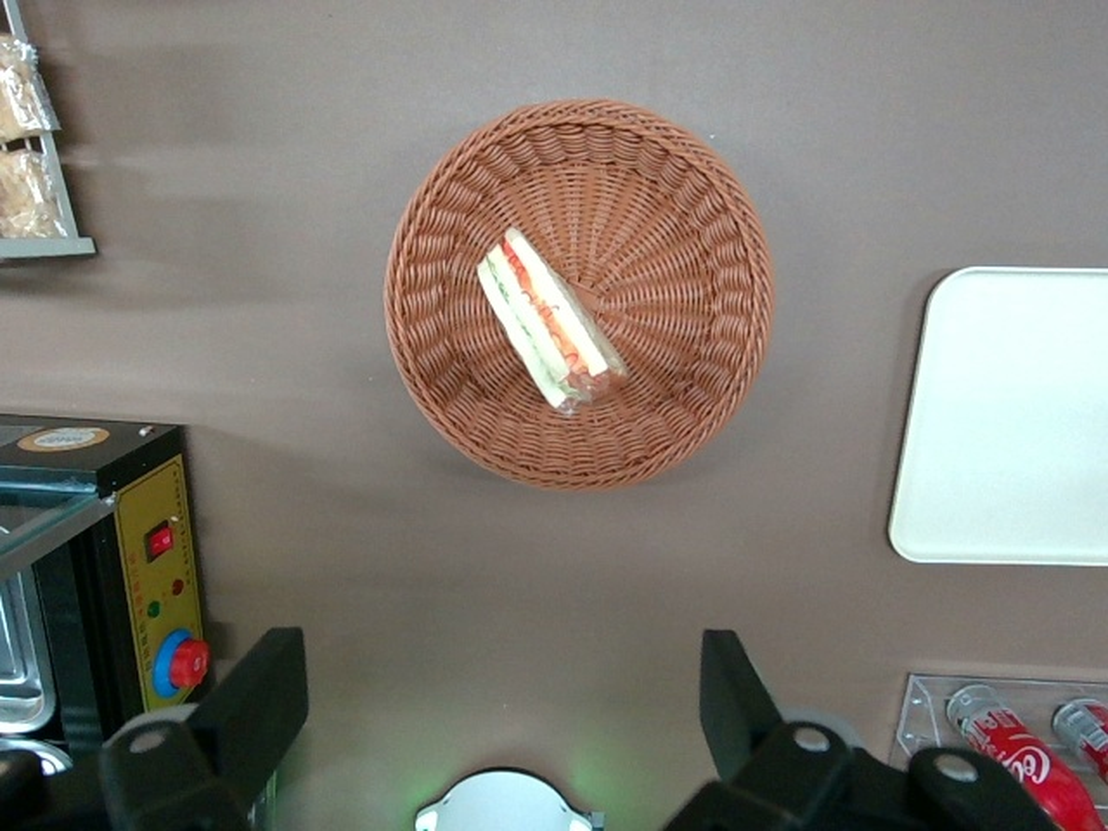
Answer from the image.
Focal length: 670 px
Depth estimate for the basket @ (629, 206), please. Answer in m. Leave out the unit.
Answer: 0.522
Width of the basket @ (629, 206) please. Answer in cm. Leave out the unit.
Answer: 29.0
